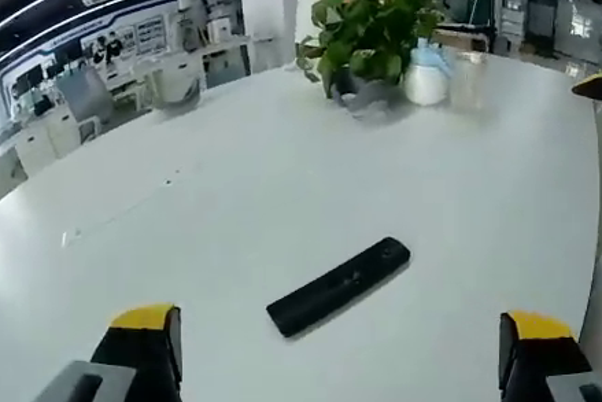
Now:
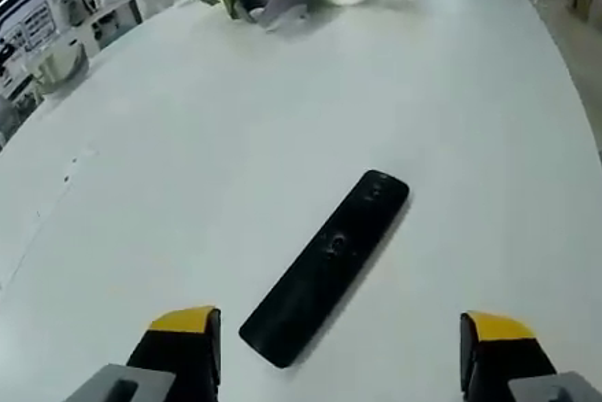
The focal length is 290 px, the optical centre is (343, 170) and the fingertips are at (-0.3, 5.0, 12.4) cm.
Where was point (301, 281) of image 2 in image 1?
[325, 288]
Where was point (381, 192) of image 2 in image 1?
[391, 252]
